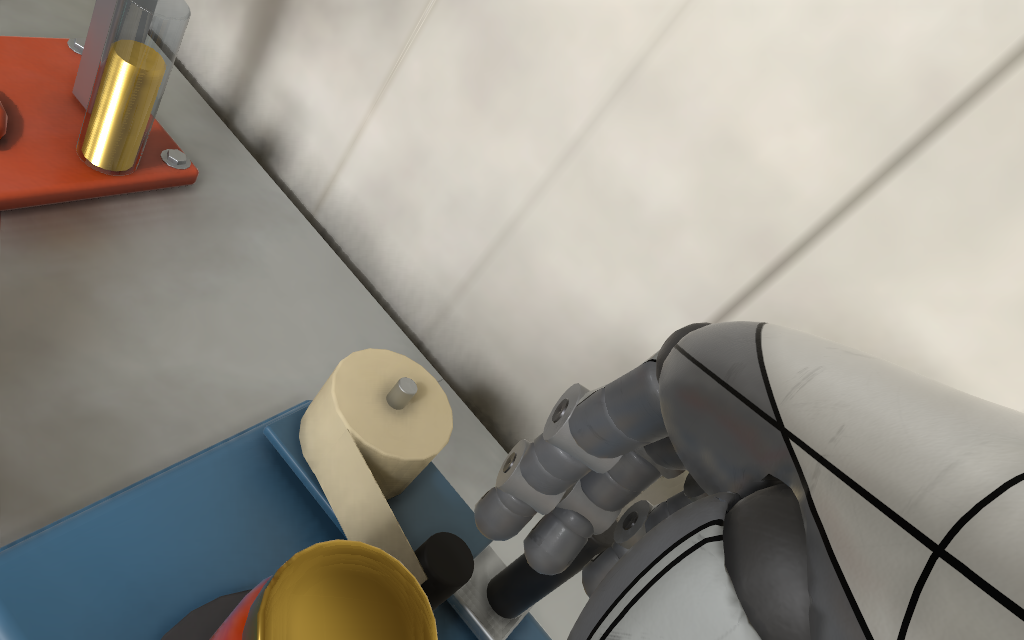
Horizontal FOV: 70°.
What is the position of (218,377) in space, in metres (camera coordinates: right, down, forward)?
(-0.182, 0.036, 0.450)

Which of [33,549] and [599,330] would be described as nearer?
[33,549]

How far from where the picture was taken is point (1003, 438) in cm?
6.9

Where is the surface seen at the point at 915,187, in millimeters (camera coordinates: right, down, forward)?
(219, -72, 395)

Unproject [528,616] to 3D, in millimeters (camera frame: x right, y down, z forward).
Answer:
(9, 155, 379)

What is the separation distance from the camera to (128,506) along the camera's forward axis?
30.1cm

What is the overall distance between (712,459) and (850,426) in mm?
26

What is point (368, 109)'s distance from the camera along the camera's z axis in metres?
0.577

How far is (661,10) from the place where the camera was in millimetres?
439

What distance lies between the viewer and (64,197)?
1.516ft

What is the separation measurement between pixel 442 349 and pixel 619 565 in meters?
0.518

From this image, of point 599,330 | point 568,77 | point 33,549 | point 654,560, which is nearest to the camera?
point 654,560

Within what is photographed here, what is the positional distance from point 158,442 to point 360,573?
0.216 m

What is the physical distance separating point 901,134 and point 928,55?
0.133 feet

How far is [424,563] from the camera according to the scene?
0.294 meters

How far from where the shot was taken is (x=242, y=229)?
54.5cm

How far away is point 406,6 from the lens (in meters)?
0.532

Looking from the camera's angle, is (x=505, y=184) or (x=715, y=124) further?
(x=505, y=184)

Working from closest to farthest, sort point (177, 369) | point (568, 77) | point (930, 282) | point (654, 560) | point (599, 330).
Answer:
point (654, 560), point (930, 282), point (177, 369), point (568, 77), point (599, 330)

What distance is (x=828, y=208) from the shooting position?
421mm

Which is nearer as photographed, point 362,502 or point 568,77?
point 362,502

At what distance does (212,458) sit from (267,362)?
14.8cm

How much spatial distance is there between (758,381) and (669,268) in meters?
0.390
